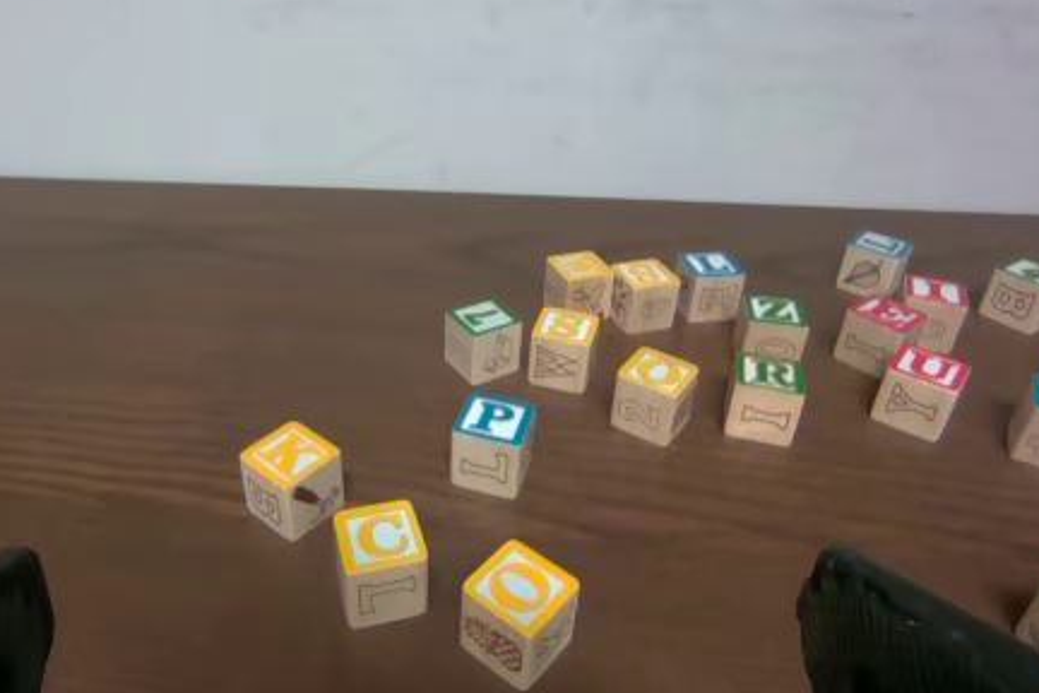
Q1. I need the width of the cube at (518, 590).
A1. Around 4.0 centimetres

Q2. What depth does the camera see the cube at (518, 590) at?
A2. Around 25.9 centimetres

